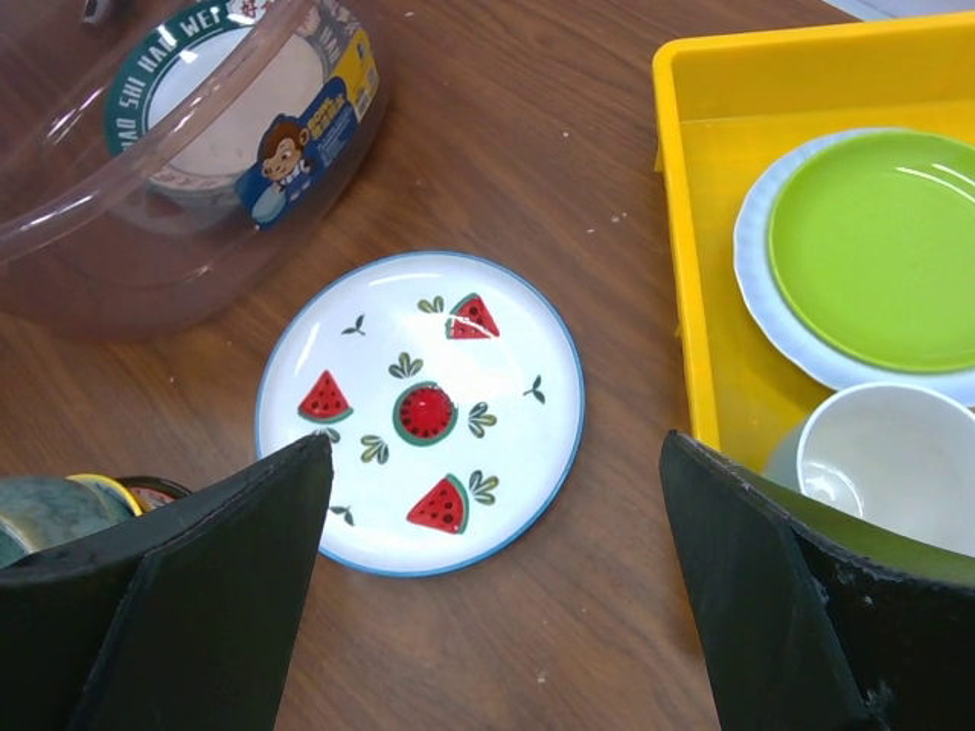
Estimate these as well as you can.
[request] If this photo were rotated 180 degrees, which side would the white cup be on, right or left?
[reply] Left.
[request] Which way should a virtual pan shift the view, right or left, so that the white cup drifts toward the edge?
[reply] Left.
